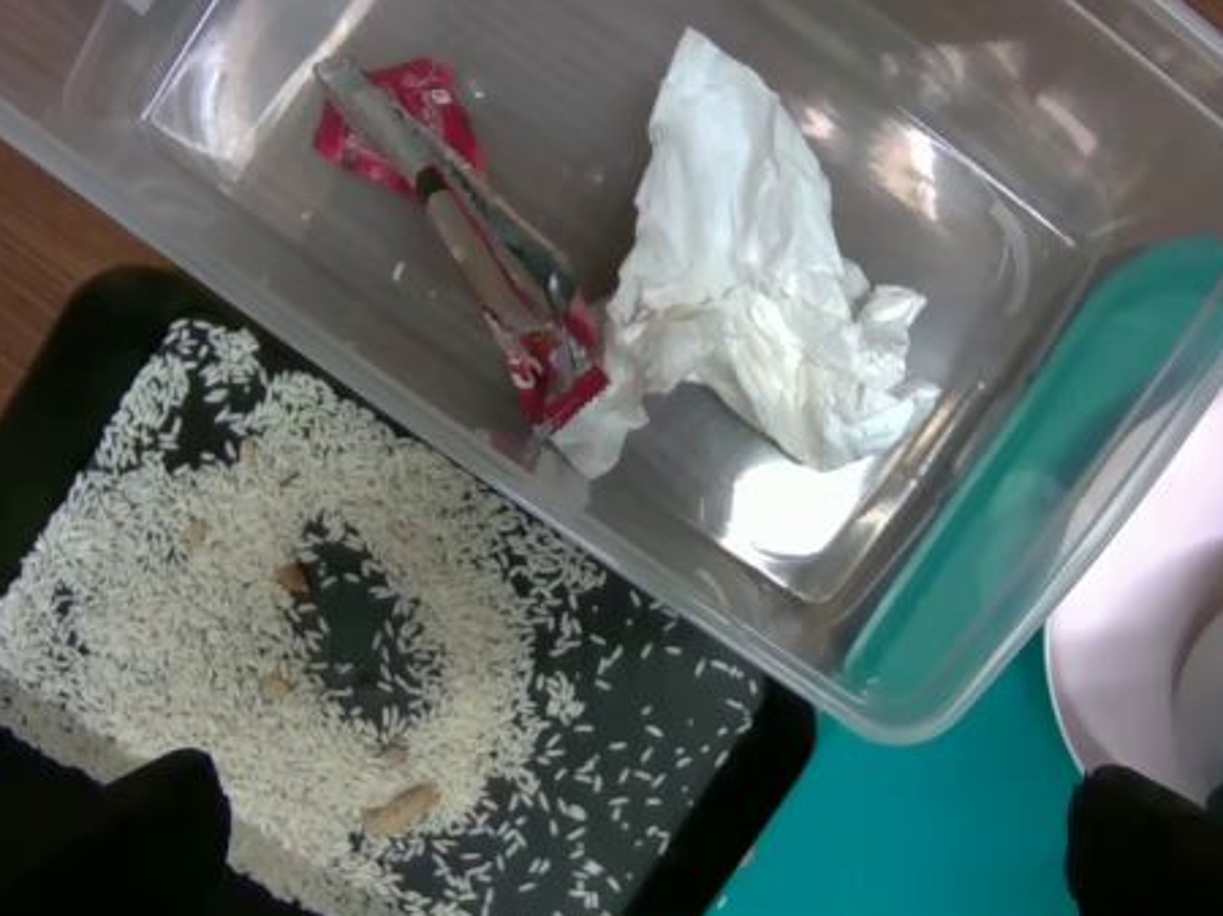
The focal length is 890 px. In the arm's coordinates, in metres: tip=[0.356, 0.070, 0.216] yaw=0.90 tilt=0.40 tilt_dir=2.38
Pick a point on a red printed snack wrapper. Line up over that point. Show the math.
Red printed snack wrapper: pixel (417, 80)
Where the gripper would land: (624, 550)
Offset right in the image: about -0.068 m
Offset up in the image: about 0.154 m
Image right, in the arm's axes = (cos(yaw), sin(yaw)) = (cos(0.90), sin(0.90)) = (0.622, 0.783)
Image up, in the arm's axes = (-sin(yaw), cos(yaw)) = (-0.783, 0.622)
Move = offset right * image right + offset up * image up = -0.068 * (0.622, 0.783) + 0.154 * (-0.783, 0.622) = (-0.163, 0.043) m
Goal = tip + move = (0.356, 0.070) + (-0.163, 0.043) = (0.193, 0.113) m
Length of the move = sqrt((-0.163)^2 + 0.043^2) = 0.169 m
Already lined up (within 0.02 m)? 0.169 >= 0.02, so no
